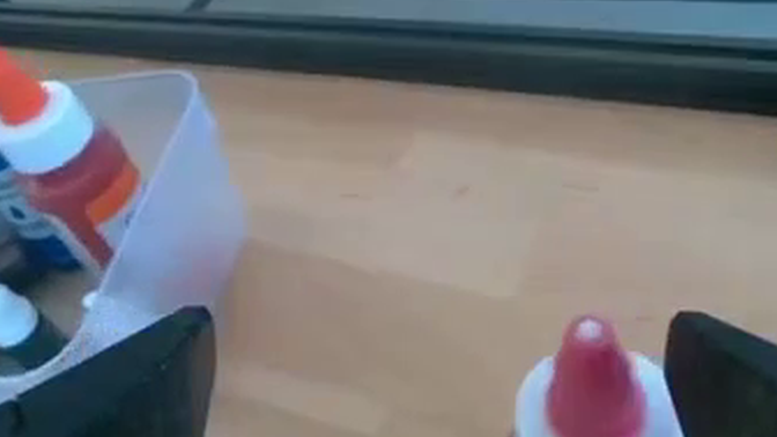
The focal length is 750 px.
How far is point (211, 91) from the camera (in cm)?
37.8
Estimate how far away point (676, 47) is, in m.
0.286
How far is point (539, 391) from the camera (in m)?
0.124
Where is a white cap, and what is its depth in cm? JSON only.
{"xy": [40, 142], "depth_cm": 22.2}
